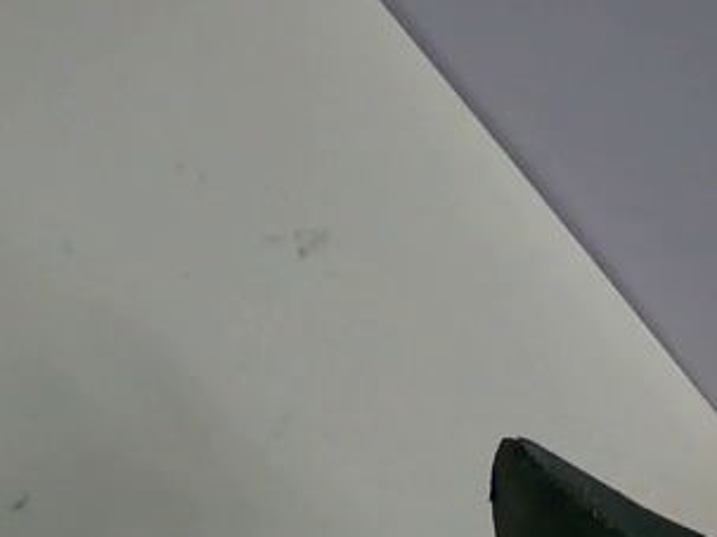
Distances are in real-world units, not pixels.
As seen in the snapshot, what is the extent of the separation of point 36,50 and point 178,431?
201 mm

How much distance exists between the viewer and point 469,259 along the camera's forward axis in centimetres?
59.0

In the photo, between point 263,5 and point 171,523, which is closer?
point 171,523

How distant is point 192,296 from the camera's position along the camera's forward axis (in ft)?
1.533

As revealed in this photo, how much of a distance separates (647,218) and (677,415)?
0.152m

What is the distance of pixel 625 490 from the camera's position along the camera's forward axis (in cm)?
61.9

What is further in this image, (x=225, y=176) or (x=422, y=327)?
(x=422, y=327)

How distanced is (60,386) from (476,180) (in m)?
0.310

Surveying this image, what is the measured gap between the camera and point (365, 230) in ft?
1.791

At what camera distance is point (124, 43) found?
19.03 inches

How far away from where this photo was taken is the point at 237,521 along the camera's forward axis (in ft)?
1.465

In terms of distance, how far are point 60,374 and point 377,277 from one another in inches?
7.88

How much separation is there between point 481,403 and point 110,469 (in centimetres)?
24.0

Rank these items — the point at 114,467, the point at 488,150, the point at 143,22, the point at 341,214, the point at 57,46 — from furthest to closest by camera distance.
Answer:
the point at 488,150 > the point at 341,214 > the point at 143,22 > the point at 57,46 > the point at 114,467

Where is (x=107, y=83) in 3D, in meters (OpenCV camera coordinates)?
(-0.128, -0.094, 0.471)

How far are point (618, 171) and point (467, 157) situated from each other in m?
0.093

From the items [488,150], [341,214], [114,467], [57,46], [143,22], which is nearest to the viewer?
[114,467]

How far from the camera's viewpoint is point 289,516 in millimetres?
465

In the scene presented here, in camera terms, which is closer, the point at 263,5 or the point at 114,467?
the point at 114,467

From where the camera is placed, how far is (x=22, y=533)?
38.4 cm

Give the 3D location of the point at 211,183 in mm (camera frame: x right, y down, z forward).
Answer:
(-78, -45, 492)

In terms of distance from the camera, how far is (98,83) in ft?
1.536

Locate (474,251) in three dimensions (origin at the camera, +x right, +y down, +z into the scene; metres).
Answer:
(0.071, -0.009, 0.594)
